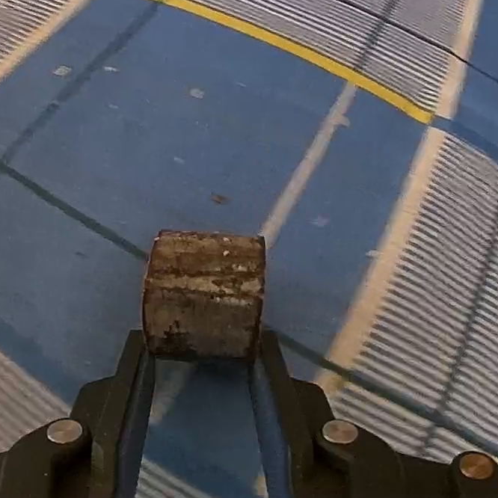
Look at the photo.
Query: will need to grip the brown cylindrical chunk near [203, 294], how wide is it
Report lengths in cm.
Result: 2.7
Query: What depth would a depth sensor at the camera report for the counter near [360, 163] (cm)?
Result: 15.8
Query: Work out how far the brown cylindrical chunk near [203, 294] is from the counter near [360, 163]. Report lengths in cm.
Result: 8.8
